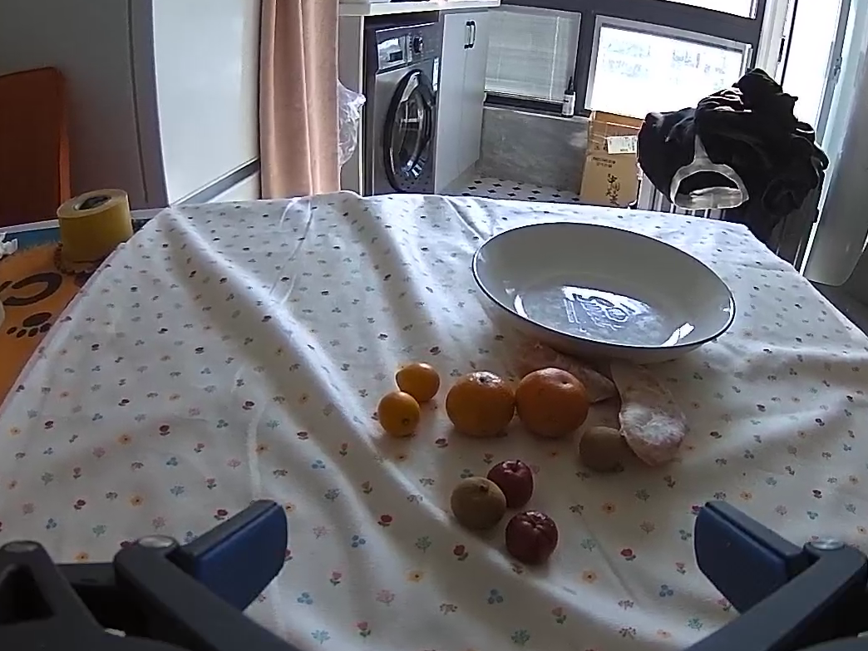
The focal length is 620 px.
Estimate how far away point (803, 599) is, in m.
0.07
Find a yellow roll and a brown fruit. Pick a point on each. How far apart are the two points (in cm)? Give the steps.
Yellow roll: at (91, 222), depth ≈ 50.3 cm
Brown fruit: at (475, 503), depth ≈ 29.8 cm
Difference in the image plane ≈ 43.5 cm
Depth difference = 50.3 - 29.8 = 20.5 cm
Straight-line distance = √(difference in the image plane² + depth difference²) = √(43.5² + 20.5²) = 48.1 cm
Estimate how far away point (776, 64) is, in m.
2.31
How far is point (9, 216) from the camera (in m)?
0.86
